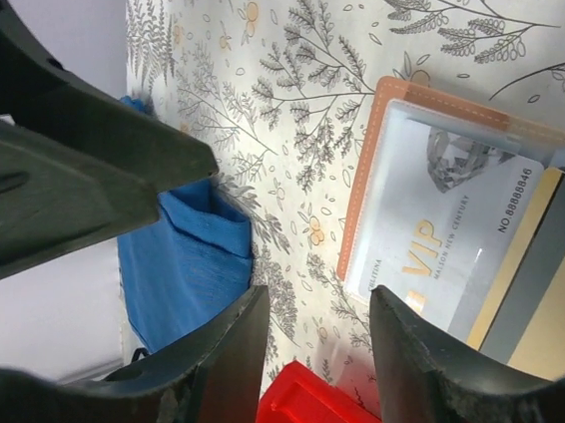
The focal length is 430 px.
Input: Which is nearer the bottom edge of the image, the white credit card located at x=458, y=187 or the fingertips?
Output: the fingertips
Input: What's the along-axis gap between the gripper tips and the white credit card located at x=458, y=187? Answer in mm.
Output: 34
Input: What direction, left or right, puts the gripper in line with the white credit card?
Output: right
